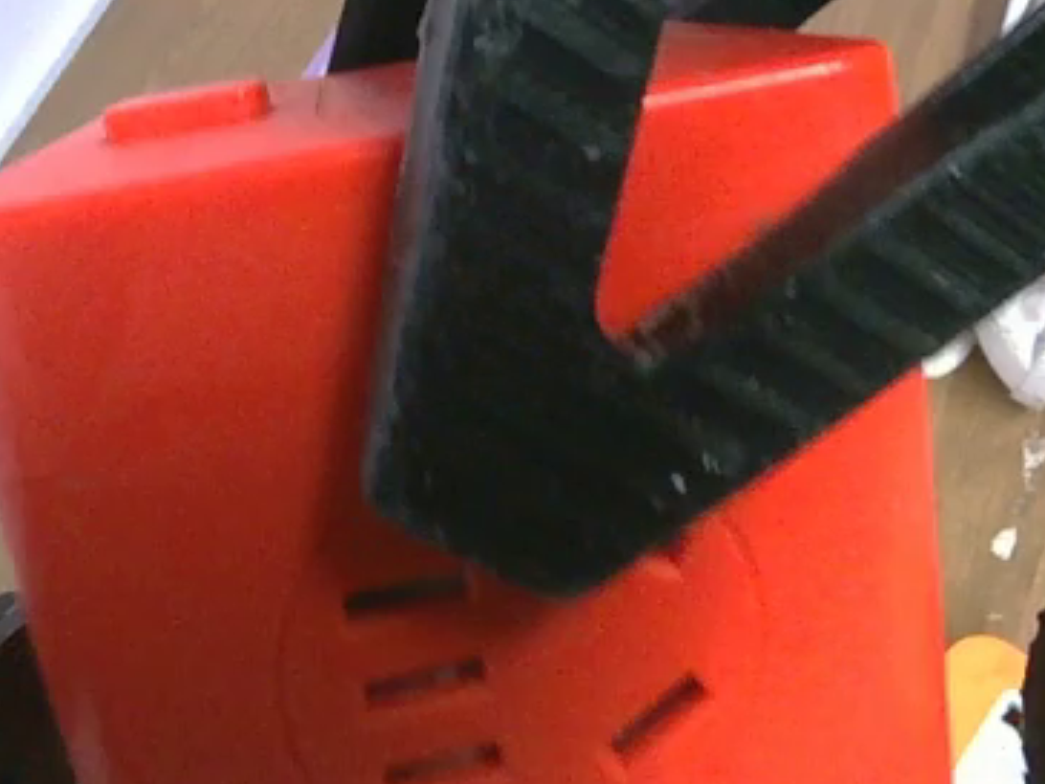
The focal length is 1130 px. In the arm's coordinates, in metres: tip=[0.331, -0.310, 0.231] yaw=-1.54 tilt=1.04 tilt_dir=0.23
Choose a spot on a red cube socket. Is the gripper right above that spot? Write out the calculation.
Red cube socket: at (328, 728)
Spot straight below the gripper: (547, 657)
Offset right in the picture ≈ -0.006 m
Offset up in the picture ≈ -0.010 m
Picture right, in the arm's axes = (cos(yaw), sin(yaw)) = (cos(-1.54), sin(-1.54)) = (0.031, -1.000)
Picture up, in the arm's axes = (-sin(yaw), cos(yaw)) = (1.000, 0.031)
Move = offset right * picture right + offset up * picture up = -0.006 * (0.031, -1.000) + (-0.010) * (1.000, 0.031) = (-0.010, 0.006) m
Goal = tip + move = (0.331, -0.310) + (-0.010, 0.006) = (0.321, -0.304) m
Distance to move = sqrt((-0.010)^2 + 0.006^2) = 0.012 m
Lined up (within 0.02 m)? 0.012 < 0.02, so yes
